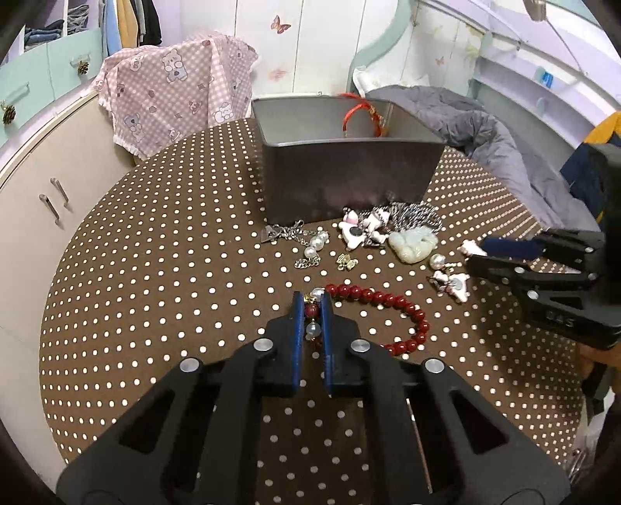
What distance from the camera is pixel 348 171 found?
153 mm

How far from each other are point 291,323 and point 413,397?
0.056 m

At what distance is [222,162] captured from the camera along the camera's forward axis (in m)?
0.228

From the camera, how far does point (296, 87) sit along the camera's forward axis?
1369 mm

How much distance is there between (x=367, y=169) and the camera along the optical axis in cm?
15.6

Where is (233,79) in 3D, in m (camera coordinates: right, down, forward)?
(-0.376, -0.775, 0.918)

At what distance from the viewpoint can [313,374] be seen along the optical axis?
0.111m

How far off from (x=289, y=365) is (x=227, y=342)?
0.062 metres

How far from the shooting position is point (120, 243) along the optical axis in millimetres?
150

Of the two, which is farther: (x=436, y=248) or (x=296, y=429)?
(x=436, y=248)

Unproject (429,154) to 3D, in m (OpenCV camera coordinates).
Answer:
(0.091, -0.067, 0.161)

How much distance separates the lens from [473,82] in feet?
4.489

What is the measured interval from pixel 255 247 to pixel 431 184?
0.196 meters

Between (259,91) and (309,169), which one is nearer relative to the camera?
(309,169)

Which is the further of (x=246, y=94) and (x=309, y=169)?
(x=246, y=94)

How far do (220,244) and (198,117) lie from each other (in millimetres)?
808

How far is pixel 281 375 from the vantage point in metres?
0.066
